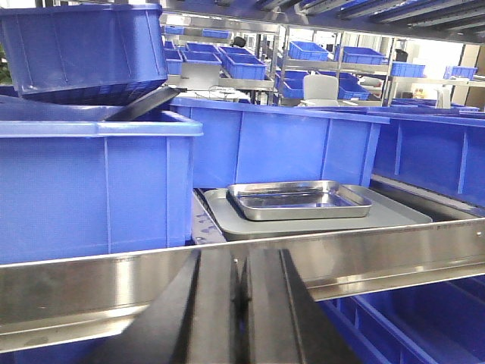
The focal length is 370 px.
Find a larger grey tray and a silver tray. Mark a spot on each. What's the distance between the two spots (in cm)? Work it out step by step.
Larger grey tray: at (394, 213), depth ≈ 68.7 cm
Silver tray: at (299, 199), depth ≈ 74.2 cm
Gap across the image ≈ 16.4 cm
Depth gap = 74.2 - 68.7 = 5.5 cm
Total distance = √(gap across the image² + depth gap²) = √(16.4² + 5.5²) = 17.3 cm
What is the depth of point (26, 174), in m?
0.388
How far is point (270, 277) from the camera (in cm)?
9.8
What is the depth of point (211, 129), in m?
0.734
